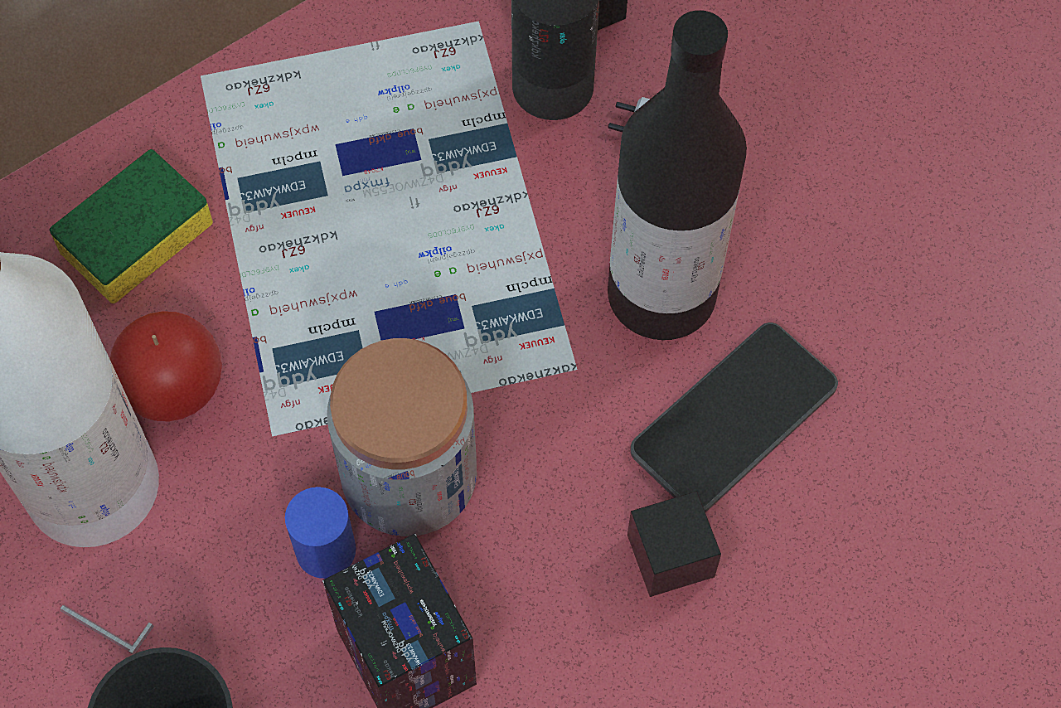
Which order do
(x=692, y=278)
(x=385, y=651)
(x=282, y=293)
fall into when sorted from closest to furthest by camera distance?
(x=385, y=651), (x=692, y=278), (x=282, y=293)

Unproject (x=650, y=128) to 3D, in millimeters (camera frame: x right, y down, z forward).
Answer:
(70, -132, 1073)

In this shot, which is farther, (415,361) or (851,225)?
(851,225)

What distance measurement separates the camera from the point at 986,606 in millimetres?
1174

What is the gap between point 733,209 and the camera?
1.14 metres

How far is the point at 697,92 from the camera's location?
3.374 feet

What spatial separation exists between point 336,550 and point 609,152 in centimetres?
36.8

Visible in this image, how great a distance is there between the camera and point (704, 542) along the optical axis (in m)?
1.15

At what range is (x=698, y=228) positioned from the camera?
112.2cm

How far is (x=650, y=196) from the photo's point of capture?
1098 millimetres

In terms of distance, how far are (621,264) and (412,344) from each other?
0.16 m

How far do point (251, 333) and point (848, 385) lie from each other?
16.06 inches

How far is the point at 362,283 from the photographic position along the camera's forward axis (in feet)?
4.18

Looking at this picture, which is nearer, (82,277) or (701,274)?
(701,274)

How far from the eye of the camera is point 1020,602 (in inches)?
46.29

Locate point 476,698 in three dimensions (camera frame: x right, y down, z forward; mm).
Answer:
(-34, 215, 1146)

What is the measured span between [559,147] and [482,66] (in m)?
0.09
